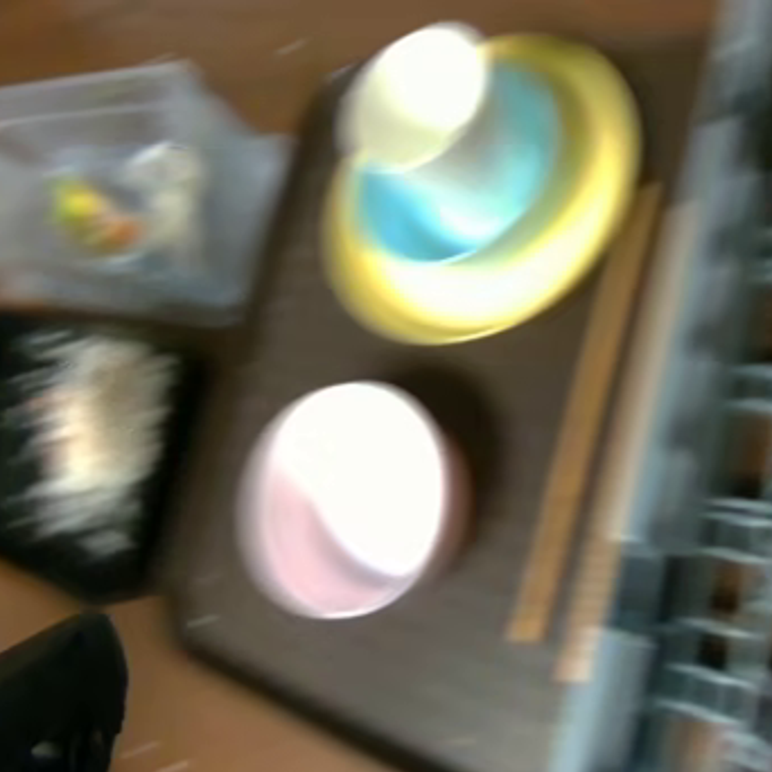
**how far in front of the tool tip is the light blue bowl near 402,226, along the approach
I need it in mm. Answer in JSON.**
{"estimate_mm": 338}

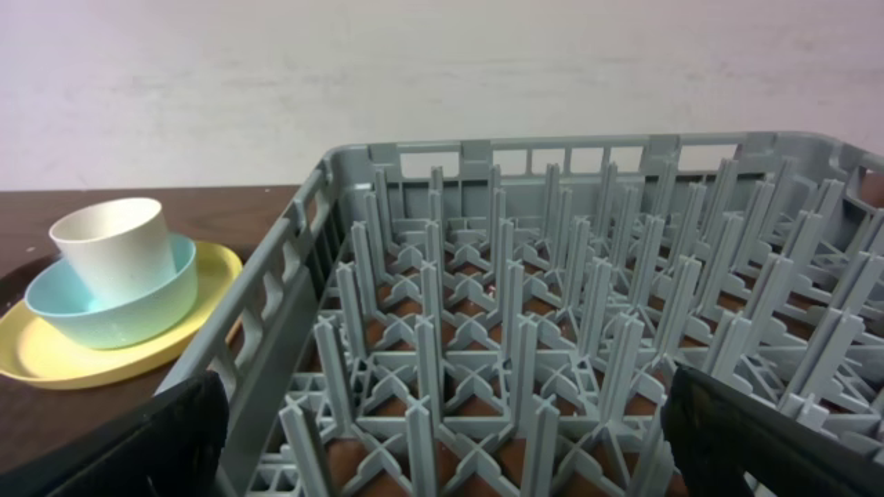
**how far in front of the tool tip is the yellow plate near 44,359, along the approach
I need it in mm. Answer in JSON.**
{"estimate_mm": 197}

